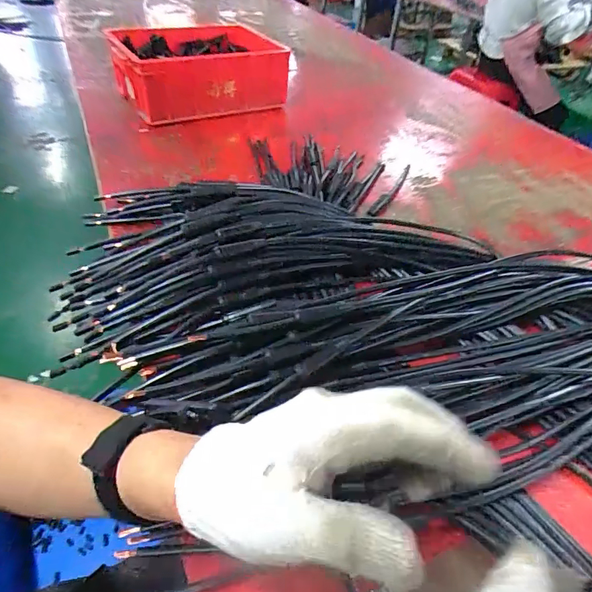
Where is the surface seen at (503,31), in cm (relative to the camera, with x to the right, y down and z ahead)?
(107.3, -136.5, 221.7)

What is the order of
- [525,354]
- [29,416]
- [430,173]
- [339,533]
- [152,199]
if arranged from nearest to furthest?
[339,533], [29,416], [525,354], [152,199], [430,173]

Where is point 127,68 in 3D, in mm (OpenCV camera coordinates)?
(-388, -523, 987)

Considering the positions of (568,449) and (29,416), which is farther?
(568,449)

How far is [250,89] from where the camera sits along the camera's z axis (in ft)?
3.552

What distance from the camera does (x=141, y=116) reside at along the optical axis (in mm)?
1059

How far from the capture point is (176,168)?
2.999 ft

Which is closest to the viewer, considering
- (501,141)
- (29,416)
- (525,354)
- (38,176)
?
(29,416)

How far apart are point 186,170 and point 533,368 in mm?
737

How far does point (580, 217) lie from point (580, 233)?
0.059 m

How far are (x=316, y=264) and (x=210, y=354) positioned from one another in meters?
0.219

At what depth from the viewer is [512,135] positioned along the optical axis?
4.182 feet

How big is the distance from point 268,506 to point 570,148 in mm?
1328

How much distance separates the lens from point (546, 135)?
126.7 cm

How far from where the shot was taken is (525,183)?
988mm

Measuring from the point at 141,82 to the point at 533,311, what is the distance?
941mm

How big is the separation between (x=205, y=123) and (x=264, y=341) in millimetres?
784

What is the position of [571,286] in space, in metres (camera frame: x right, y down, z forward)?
(0.414, -0.014, 0.645)

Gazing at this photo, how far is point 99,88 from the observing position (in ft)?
4.017

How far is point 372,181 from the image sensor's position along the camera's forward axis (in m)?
0.921

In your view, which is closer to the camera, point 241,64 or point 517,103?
point 241,64

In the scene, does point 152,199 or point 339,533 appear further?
point 152,199

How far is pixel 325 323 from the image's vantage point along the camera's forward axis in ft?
1.645
